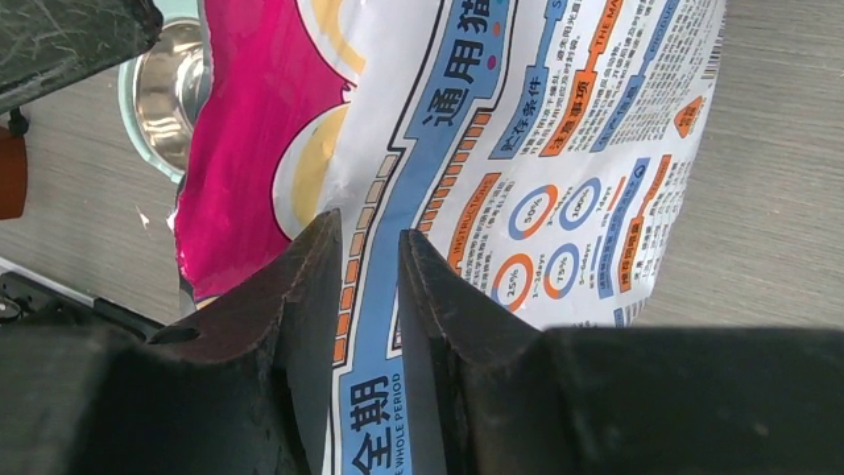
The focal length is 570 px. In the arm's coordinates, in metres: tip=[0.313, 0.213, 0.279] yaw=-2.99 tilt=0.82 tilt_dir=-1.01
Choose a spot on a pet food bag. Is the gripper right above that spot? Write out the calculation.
Pet food bag: pixel (463, 0)
Where the gripper would land: (359, 235)
Error right in the image ≈ 0.026 m
Error up in the image ≈ 0.058 m
Image right, in the arm's axes = (cos(yaw), sin(yaw)) = (cos(-2.99), sin(-2.99)) = (-0.989, -0.151)
Image up, in the arm's axes = (-sin(yaw), cos(yaw)) = (0.151, -0.989)
Move = error right × image right + error up × image up = 0.026 × (-0.989, -0.151) + 0.058 × (0.151, -0.989) = (-0.017, -0.061) m
Target = tip + move = (0.313, 0.213) + (-0.017, -0.061) = (0.296, 0.152) m
Distance to move = √((-0.017)² + (-0.061)²) = 0.063 m
Lined up (within 0.02 m)? 0.063 ≥ 0.02, so no
